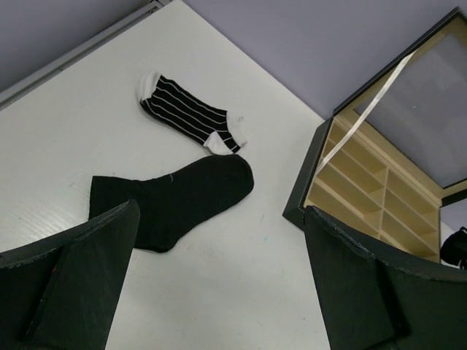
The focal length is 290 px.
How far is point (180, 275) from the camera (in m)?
0.366
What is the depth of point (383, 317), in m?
0.071
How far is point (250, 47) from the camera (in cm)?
60.5
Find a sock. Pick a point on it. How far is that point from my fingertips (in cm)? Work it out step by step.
Where the fingertips would meet: at (221, 210), depth: about 14.9 cm
Sock: at (209, 125), depth: about 47.7 cm
Ahead = object depth - fingertip depth = 47.7 - 14.9 = 32.8 cm
Right of the fingertips: about -3.2 cm
Down from the fingertips: about -10.3 cm
Distance = sqrt(ahead^2 + right^2 + down^2) = sqrt(32.8^2 + (-3.2)^2 + (-10.3)^2) = 34.5 cm
